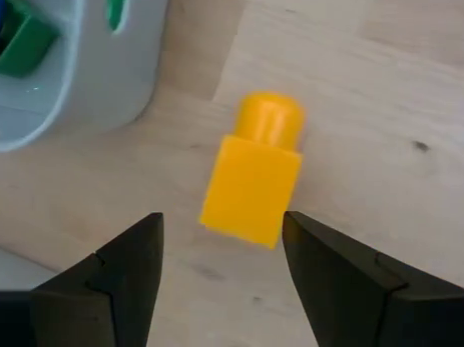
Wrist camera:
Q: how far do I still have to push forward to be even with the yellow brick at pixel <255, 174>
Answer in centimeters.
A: 2.1 centimeters
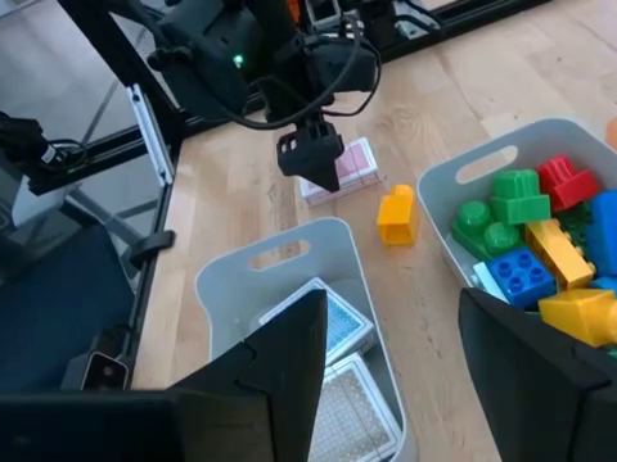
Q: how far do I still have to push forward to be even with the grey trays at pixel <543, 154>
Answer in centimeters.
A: 26.0 centimeters
